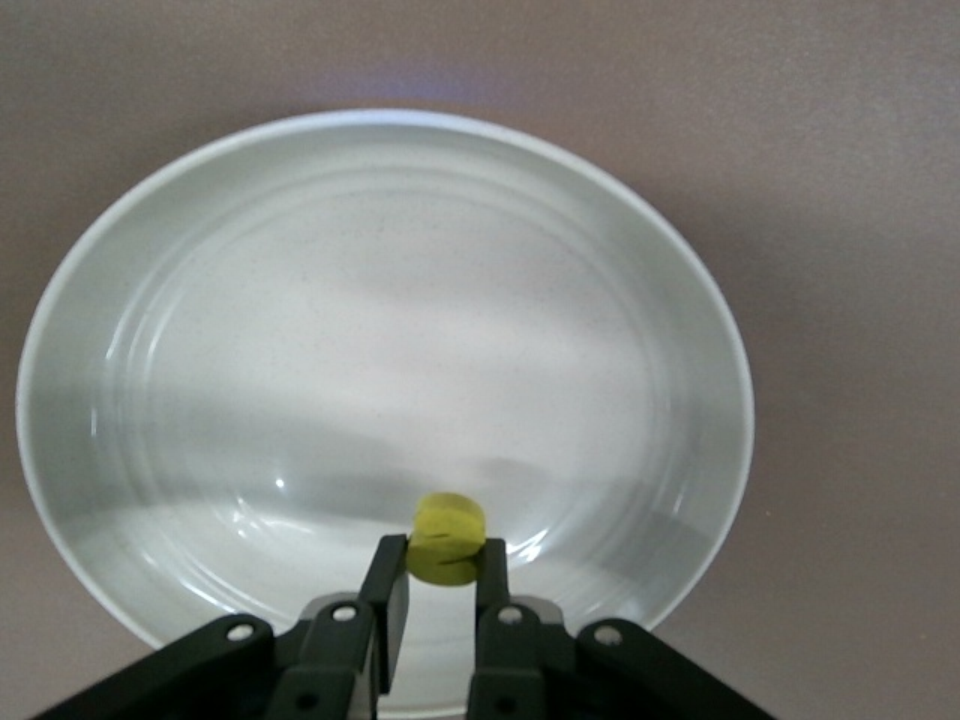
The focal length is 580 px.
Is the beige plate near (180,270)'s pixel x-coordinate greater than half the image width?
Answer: no
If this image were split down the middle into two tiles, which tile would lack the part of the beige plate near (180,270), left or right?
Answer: right
